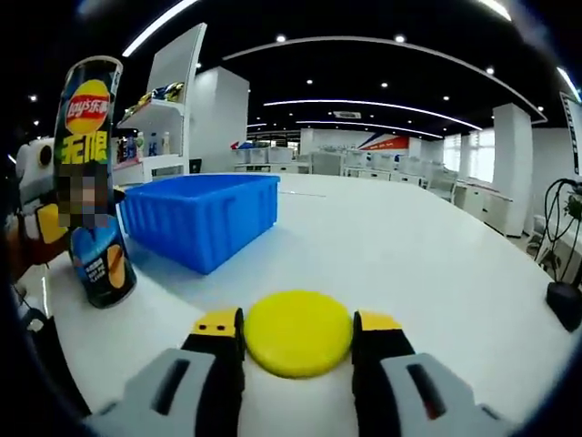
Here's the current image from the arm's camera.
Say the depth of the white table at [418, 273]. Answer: 0.17 m
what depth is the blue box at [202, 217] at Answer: 0.14 m
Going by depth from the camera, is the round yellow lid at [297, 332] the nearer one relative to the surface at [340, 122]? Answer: yes
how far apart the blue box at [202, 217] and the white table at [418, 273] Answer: 0.21 m
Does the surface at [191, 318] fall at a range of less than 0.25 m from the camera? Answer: yes
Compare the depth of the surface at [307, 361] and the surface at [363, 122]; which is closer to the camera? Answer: the surface at [307, 361]
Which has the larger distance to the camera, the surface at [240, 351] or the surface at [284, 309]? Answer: the surface at [284, 309]
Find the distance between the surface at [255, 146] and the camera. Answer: 2.68 m
